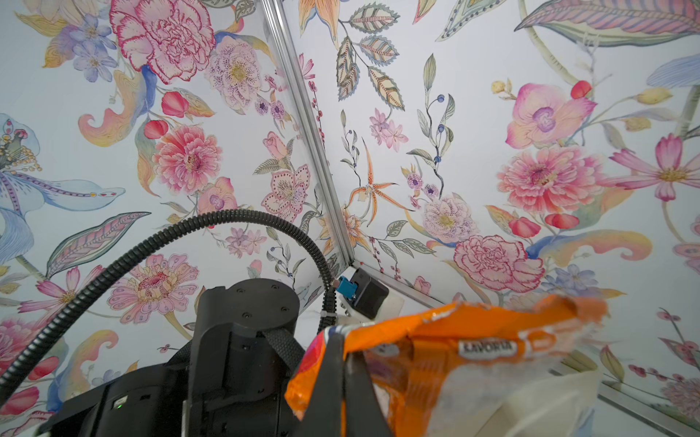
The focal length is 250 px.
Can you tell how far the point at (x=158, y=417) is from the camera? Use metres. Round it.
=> 0.17 metres
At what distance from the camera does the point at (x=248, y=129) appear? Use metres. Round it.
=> 0.57 metres
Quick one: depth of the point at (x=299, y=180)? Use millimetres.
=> 693 millimetres
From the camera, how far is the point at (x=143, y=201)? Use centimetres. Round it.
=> 47 centimetres
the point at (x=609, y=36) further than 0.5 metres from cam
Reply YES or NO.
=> NO
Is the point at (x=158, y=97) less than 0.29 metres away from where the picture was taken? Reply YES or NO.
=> NO
